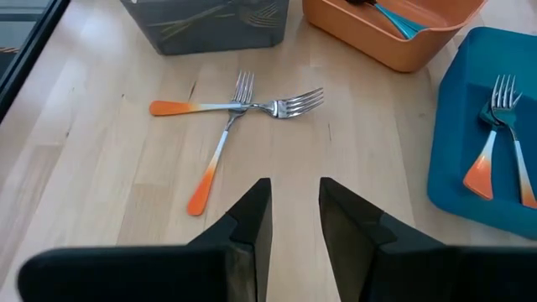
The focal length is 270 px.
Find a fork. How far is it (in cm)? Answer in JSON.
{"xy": [288, 108], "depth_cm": 31.3}
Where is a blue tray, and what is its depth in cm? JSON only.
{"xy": [497, 51], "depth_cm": 28.4}
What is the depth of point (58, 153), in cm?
30.6
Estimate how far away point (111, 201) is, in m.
0.276
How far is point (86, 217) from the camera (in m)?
0.270
